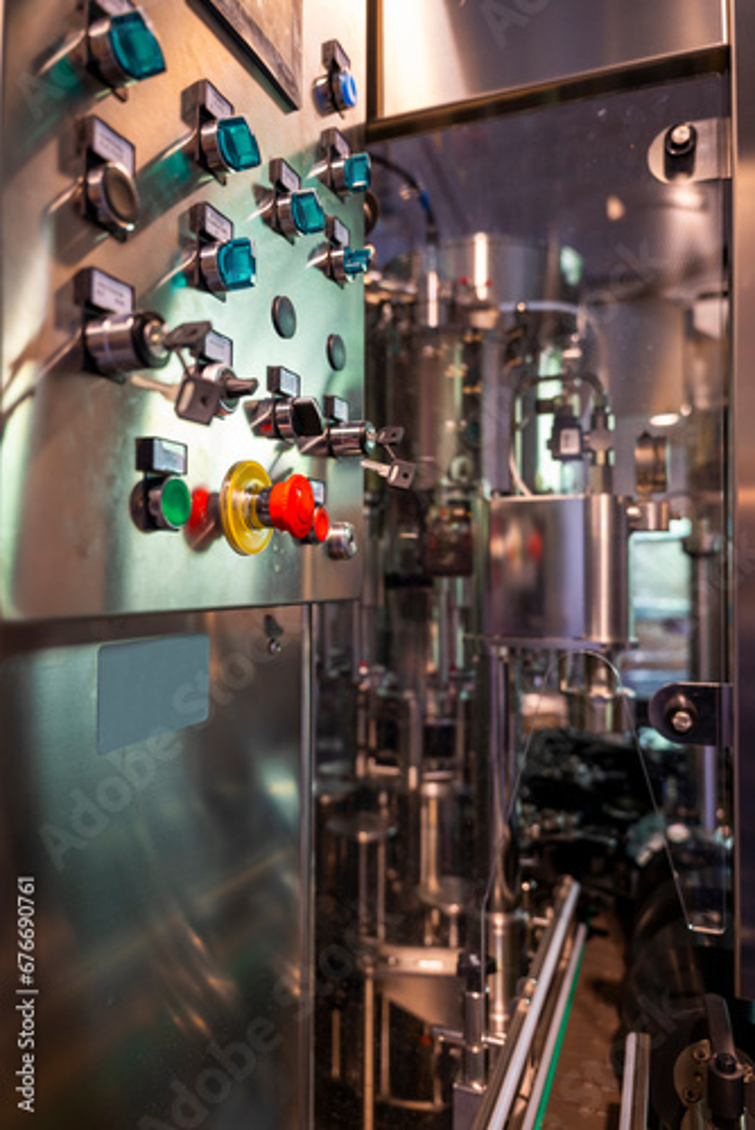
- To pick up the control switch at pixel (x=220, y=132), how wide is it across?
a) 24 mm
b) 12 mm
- a
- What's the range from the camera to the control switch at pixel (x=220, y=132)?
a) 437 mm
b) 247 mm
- a
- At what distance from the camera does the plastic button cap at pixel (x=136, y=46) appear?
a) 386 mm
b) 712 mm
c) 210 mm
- a
